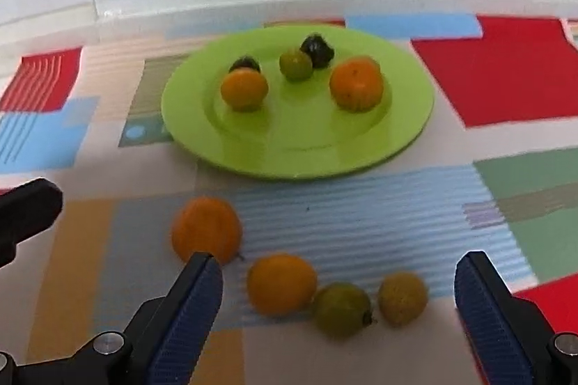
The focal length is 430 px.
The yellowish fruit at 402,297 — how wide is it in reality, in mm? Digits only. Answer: 26
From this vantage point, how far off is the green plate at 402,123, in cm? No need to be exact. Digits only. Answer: 31
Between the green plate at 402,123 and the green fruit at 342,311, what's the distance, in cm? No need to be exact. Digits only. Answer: 16
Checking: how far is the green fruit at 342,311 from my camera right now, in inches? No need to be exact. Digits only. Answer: 7
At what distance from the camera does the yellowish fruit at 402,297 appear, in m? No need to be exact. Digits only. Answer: 0.20
